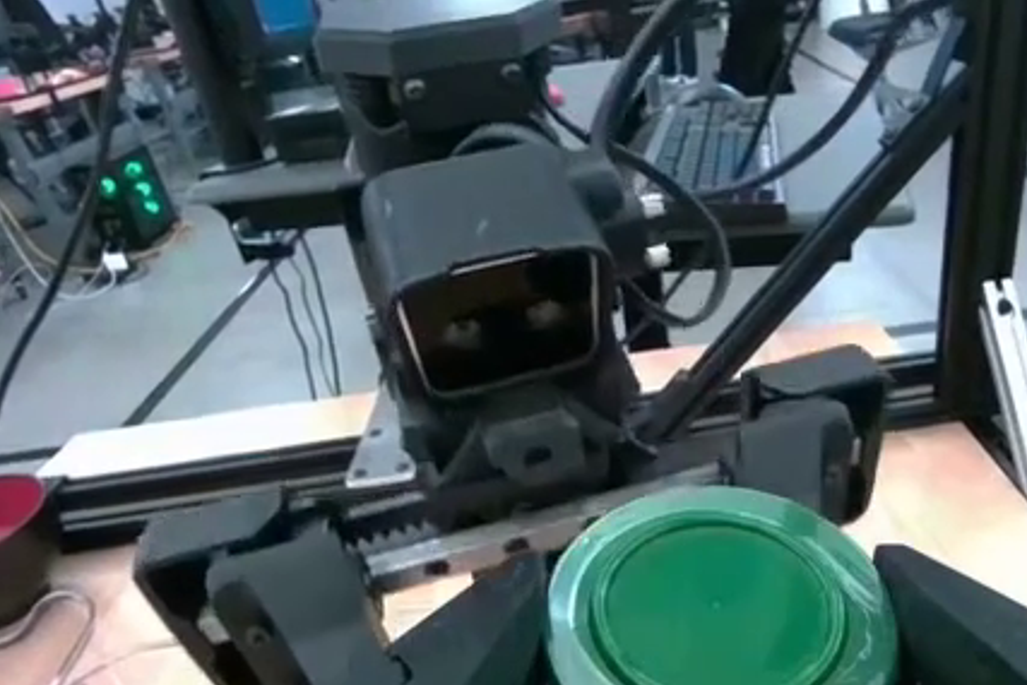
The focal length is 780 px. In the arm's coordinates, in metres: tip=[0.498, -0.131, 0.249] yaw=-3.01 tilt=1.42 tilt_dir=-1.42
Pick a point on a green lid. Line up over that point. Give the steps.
Green lid: at (715, 628)
Where the gripper would land: (703, 573)
Gap right in the image ≈ 0.000 m
Gap up in the image ≈ -0.020 m
Image right, in the arm's axes = (cos(yaw), sin(yaw)) = (cos(-3.01), sin(-3.01)) = (-0.991, -0.131)
Image up, in the arm's axes = (-sin(yaw), cos(yaw)) = (0.131, -0.991)
Move = gap right · image right + gap up · image up = 0.000 · (-0.991, -0.131) + (-0.020) · (0.131, -0.991) = (-0.003, 0.020) m
Target = tip + move = (0.498, -0.131) + (-0.003, 0.020) = (0.495, -0.111) m
Length of the move = √((-0.003)² + 0.020²) = 0.02022 m
Lined up before the move (within 0.02 m)? 0.02022 ≥ 0.02, so no
